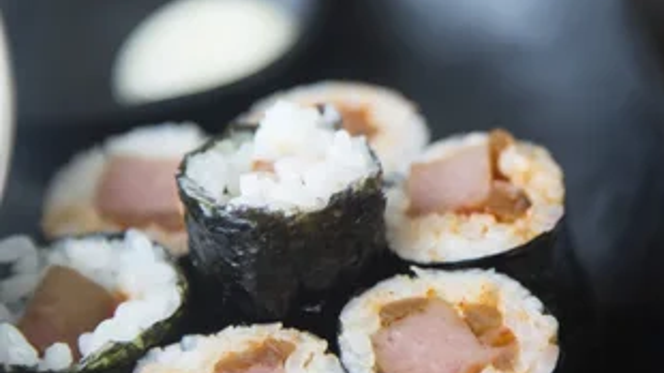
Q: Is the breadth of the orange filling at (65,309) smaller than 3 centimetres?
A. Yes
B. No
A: A
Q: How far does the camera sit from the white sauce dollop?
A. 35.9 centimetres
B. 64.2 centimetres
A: A
